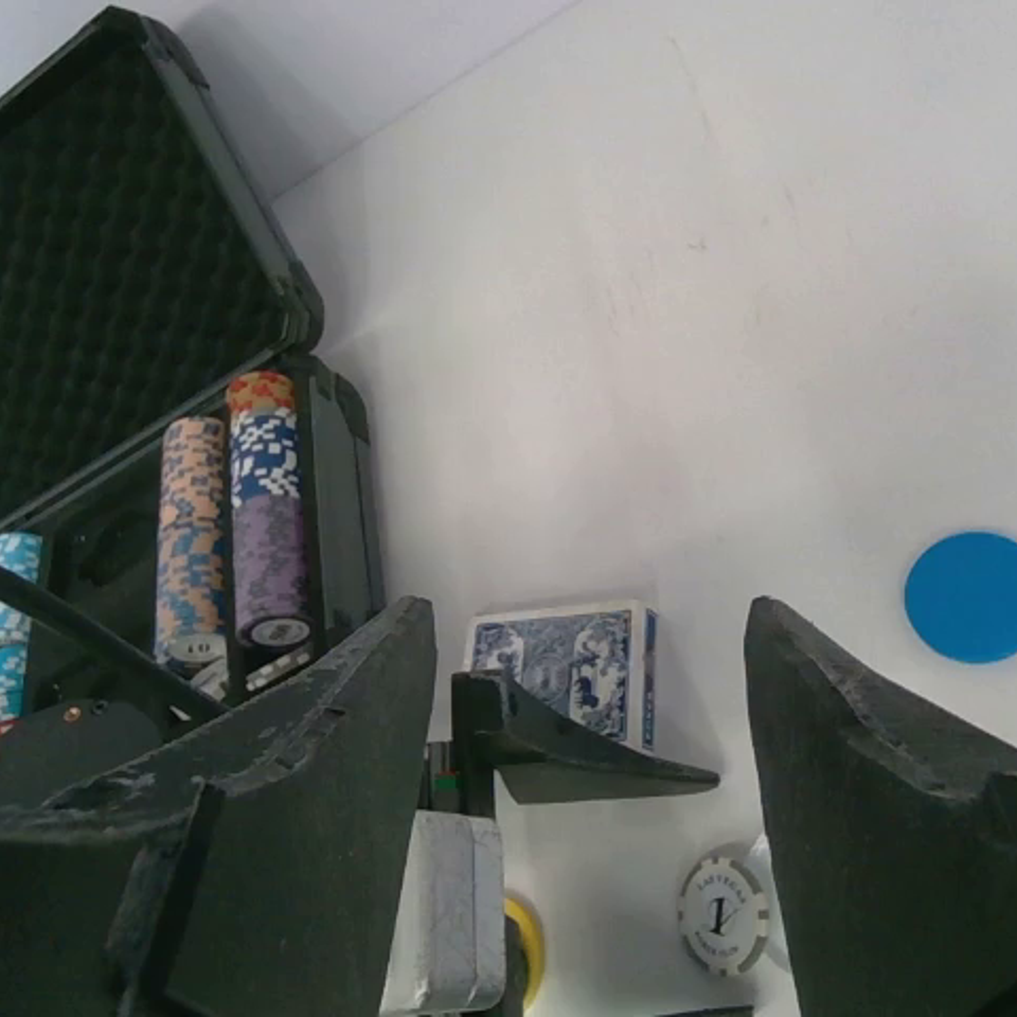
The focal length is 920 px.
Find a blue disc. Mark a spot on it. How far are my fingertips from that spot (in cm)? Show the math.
Where the fingertips would meet: pixel (589, 612), depth ~ 14.9 cm
Blue disc: pixel (975, 592), depth ~ 34.0 cm
Forward = object depth - fingertip depth = 34.0 - 14.9 = 19.1 cm
Right of the fingertips ~ 14.2 cm
Down from the fingertips ~ 1.4 cm
Straight-line distance = sqrt(forward**2 + right**2 + down**2) = sqrt(19.1**2 + 14.2**2 + 1.4**2) = 23.8 cm
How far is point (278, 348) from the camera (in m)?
0.522
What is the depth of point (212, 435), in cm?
51.3
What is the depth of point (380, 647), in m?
0.116
